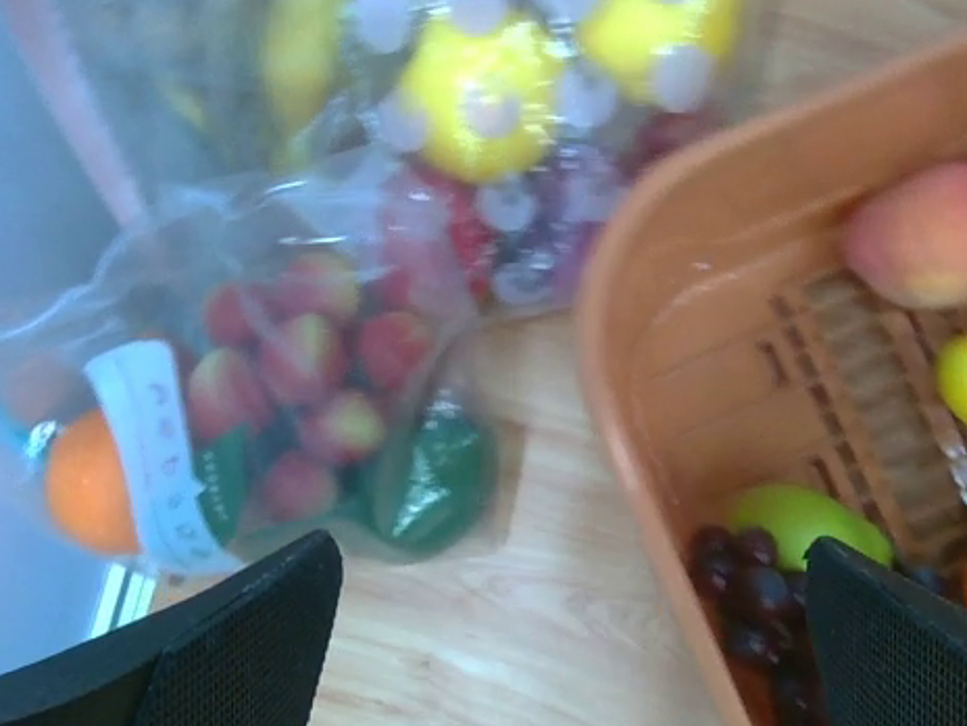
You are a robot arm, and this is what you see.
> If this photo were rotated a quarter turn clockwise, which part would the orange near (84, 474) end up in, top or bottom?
Top.
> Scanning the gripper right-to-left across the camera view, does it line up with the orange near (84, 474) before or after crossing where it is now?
After.
